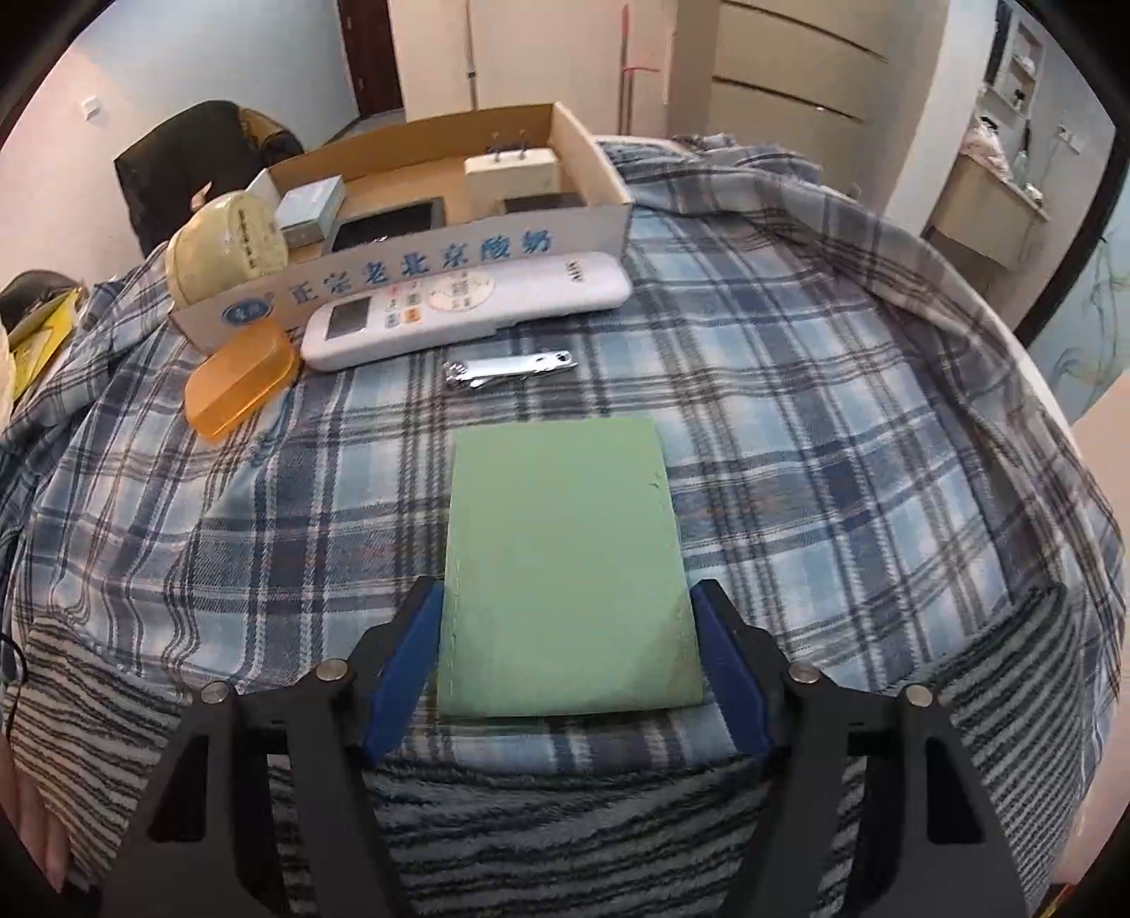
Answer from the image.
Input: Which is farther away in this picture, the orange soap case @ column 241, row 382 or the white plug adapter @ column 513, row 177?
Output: the white plug adapter
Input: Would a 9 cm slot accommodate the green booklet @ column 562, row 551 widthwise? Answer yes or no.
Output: yes
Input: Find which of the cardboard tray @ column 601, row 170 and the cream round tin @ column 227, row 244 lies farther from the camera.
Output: the cardboard tray
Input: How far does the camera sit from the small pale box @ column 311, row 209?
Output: 20.8 cm
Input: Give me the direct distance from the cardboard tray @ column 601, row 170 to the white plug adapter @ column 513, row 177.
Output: 4.9 cm
